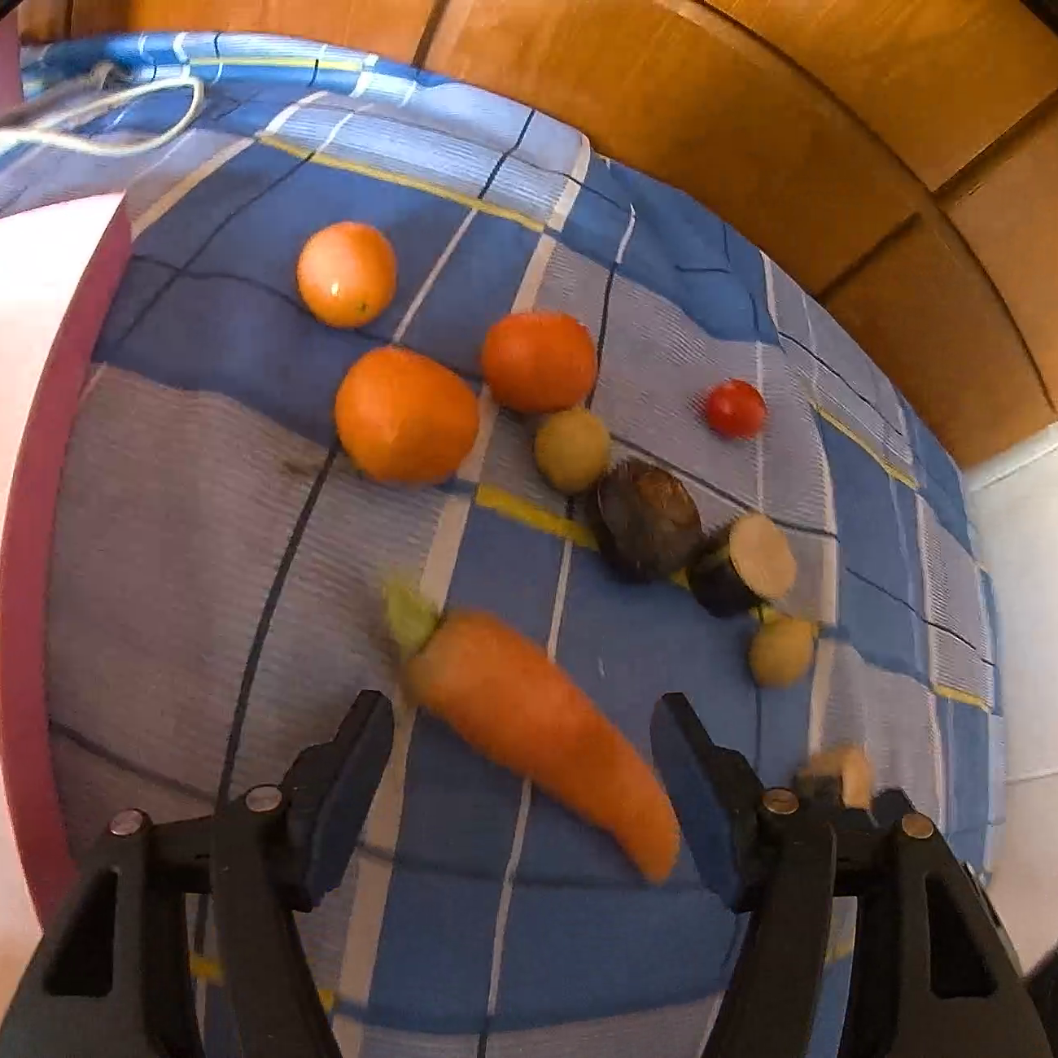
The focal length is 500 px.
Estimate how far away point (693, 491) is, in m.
0.196
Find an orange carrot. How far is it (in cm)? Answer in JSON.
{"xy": [472, 670], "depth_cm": 11.0}
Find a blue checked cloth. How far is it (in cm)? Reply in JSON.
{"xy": [485, 924], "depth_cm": 10.9}
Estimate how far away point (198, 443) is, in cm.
11.9
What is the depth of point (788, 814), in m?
0.071
